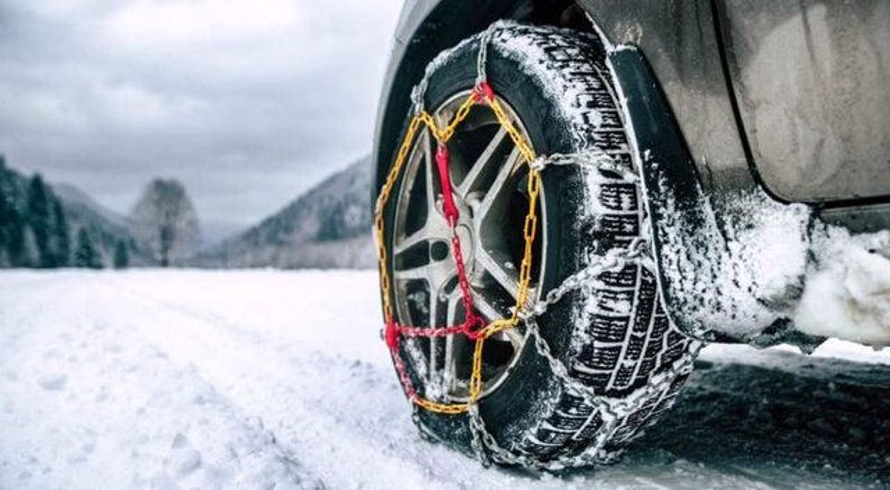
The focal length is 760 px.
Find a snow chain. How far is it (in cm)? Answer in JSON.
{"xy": [524, 279], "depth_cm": 116.0}
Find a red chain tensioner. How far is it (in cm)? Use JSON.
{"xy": [451, 216], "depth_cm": 133.8}
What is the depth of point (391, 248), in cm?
155.1
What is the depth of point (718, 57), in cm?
91.4
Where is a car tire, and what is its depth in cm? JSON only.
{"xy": [576, 235], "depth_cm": 106.9}
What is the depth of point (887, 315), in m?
0.797
